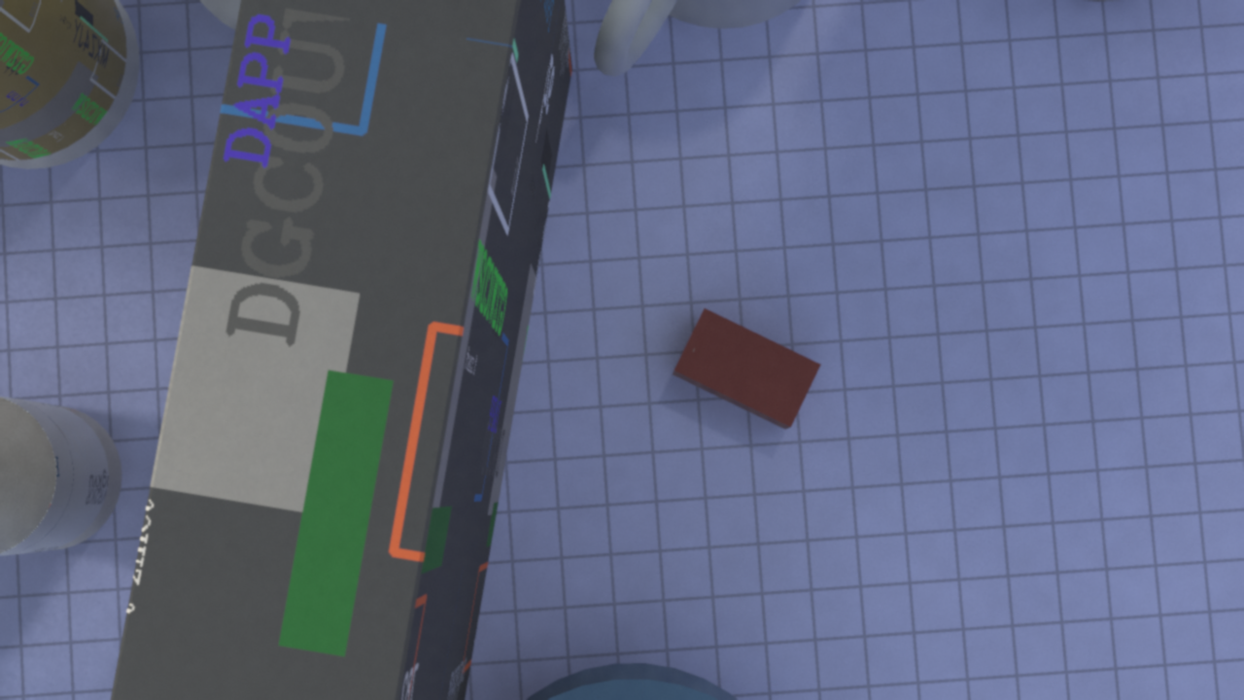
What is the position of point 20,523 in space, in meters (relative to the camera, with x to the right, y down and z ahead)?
(-0.165, 0.048, 0.480)

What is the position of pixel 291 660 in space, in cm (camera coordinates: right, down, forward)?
(-6.8, 6.4, 35.9)

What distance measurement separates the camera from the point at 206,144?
568mm

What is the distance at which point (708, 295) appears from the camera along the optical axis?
564 mm

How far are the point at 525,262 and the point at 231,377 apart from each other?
153 mm

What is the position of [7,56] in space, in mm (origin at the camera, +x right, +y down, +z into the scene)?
(-165, -79, 470)

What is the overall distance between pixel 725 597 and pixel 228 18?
0.24 m

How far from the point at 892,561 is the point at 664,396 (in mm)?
90

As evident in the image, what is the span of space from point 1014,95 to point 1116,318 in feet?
0.26

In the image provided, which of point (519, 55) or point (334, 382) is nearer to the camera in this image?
point (334, 382)

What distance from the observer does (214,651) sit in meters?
0.36

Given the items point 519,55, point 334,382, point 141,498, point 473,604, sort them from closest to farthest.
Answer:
point 334,382, point 519,55, point 473,604, point 141,498

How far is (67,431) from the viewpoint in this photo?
1.696 ft

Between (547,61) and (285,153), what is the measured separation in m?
0.12

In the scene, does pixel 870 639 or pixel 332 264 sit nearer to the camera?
pixel 332 264

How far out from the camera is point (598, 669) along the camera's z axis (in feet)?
1.79

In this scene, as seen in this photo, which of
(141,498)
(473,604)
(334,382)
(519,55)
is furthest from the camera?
(141,498)

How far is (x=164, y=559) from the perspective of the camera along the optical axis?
36.0 centimetres

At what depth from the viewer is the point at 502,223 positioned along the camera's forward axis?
41.4 centimetres

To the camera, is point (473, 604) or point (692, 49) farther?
point (692, 49)

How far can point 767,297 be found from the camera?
0.56 m

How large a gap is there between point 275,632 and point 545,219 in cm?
22.9

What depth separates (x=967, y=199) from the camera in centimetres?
56.6
